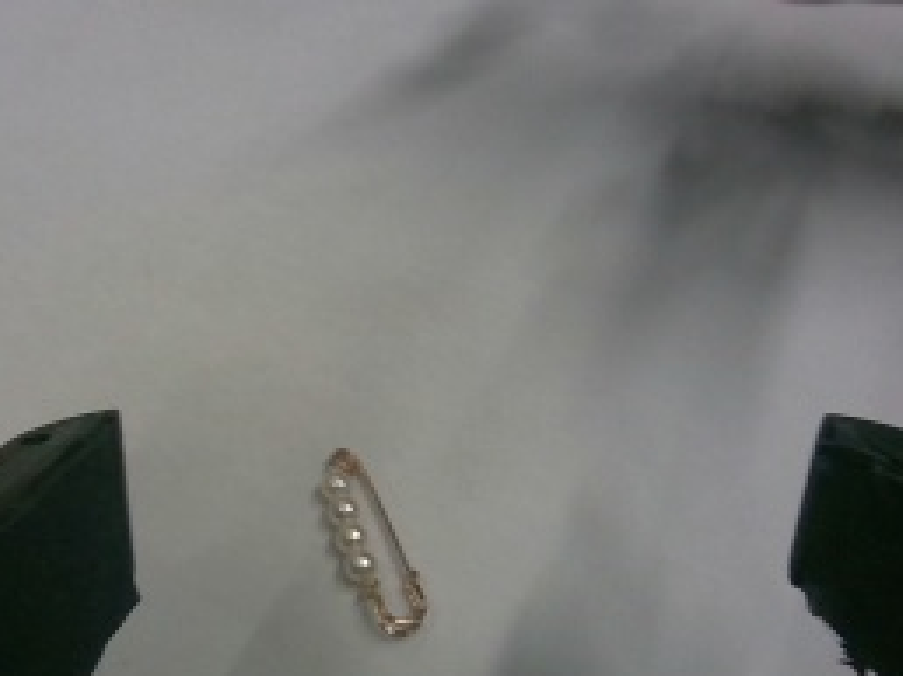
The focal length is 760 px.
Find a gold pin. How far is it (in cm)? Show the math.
Position in the image: (348, 474)
Edges: (326, 463), (411, 632)
Size in the image = √((411 - 326)² + (632 - 463)²) = 189 px
Real size ≈ 3.6 cm
Distance = focal length × real size / size in the image = 760 × 3.6 / 189 = 14.5 cm
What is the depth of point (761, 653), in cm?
13.8
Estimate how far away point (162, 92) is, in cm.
21.0
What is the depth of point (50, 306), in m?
0.162
